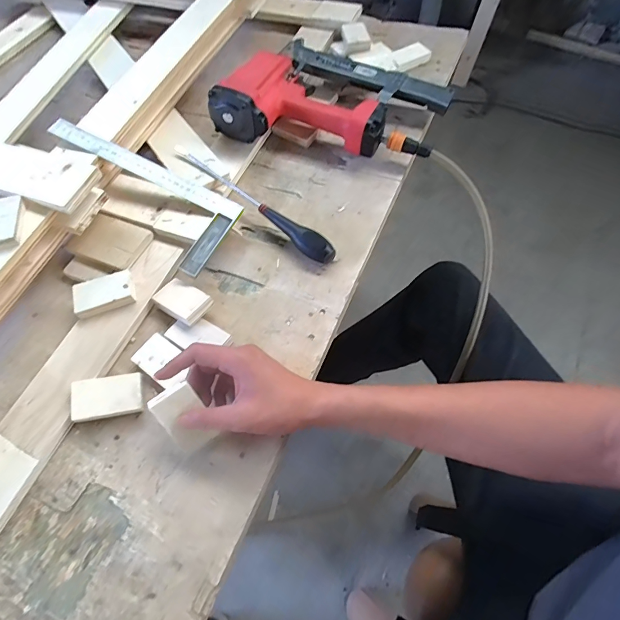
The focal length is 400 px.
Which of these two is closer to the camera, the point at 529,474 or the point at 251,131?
the point at 529,474

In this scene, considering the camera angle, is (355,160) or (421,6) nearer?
(355,160)

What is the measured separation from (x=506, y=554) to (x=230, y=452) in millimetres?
308

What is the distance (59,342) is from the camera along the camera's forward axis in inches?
19.62

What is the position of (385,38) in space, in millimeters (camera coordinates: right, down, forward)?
(155, -562, 821)

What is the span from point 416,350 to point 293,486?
54.0 cm

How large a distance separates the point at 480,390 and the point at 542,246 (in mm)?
1160

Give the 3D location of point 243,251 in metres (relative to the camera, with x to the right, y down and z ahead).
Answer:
(-0.093, -0.082, 0.555)

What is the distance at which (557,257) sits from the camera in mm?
1326

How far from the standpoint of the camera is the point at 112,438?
1.447 ft

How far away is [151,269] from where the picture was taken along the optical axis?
52.2 centimetres

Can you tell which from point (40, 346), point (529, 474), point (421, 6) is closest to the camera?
point (529, 474)

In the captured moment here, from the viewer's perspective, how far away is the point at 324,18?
2.592 feet

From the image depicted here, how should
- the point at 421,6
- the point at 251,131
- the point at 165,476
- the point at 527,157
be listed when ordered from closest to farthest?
the point at 165,476 < the point at 251,131 < the point at 527,157 < the point at 421,6

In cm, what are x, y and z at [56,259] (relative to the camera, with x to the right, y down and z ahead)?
(-35.9, -7.1, 56.0)

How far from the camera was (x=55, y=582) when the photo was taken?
1.261 ft

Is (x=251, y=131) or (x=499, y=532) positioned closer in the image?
(x=499, y=532)

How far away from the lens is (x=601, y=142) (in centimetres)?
148.2

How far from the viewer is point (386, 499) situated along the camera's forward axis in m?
0.961

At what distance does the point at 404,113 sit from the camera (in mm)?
664

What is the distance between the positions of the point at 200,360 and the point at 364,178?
376 mm

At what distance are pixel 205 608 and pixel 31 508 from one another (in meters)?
0.210
